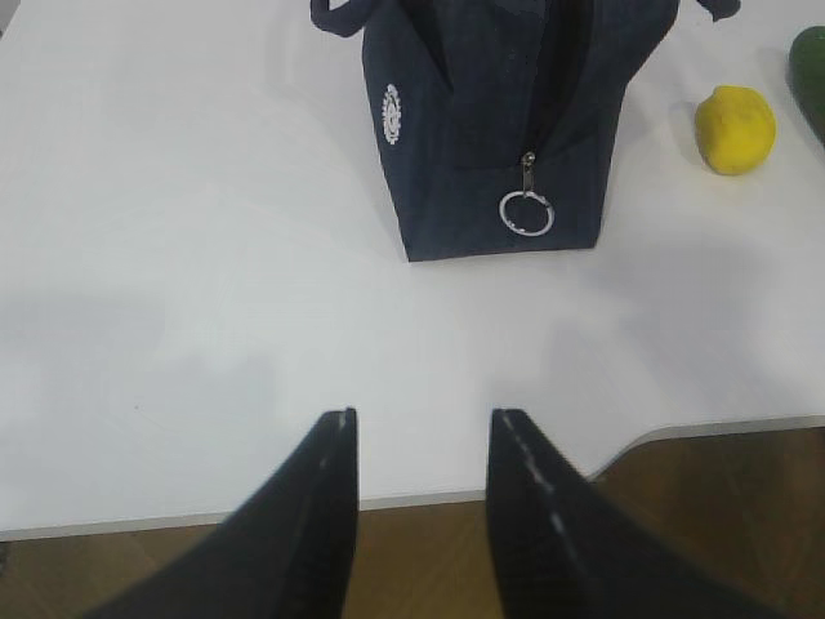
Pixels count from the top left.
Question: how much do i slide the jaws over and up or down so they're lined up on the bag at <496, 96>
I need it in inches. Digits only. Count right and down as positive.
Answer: (1.4, -2.1)

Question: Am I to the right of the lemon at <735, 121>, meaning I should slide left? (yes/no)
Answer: no

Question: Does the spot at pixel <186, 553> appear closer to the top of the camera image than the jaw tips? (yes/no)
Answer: no

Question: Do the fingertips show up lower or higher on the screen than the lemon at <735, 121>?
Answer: lower

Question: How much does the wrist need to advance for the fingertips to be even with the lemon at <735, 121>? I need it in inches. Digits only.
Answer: 13.6

